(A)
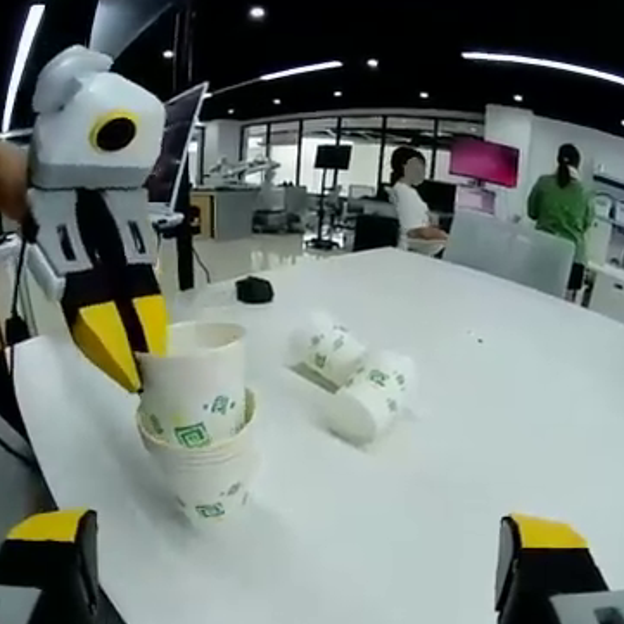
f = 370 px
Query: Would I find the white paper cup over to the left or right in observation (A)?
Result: left
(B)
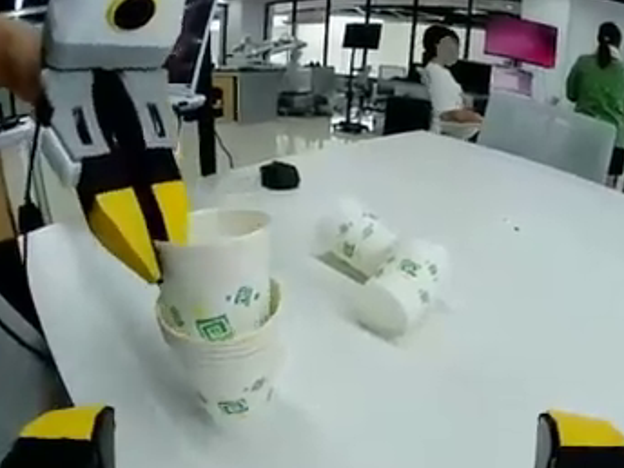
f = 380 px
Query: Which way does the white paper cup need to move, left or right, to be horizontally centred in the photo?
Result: right
